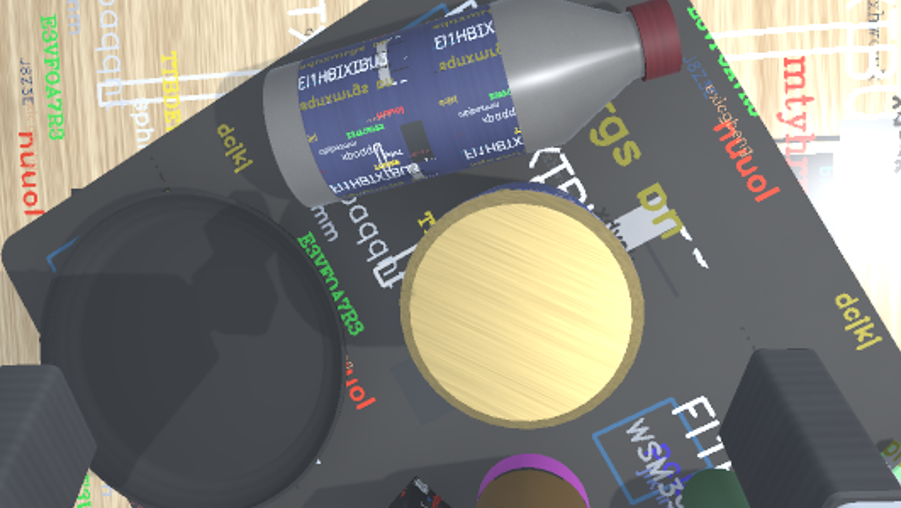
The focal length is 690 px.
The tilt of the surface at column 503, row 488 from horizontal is 90°.
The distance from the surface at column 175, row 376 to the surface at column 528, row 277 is 9 in.
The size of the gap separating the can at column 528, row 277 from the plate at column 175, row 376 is 2 in.
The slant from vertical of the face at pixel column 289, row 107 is 74°.
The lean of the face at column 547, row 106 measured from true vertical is 58°.
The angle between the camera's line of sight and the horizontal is 80°.
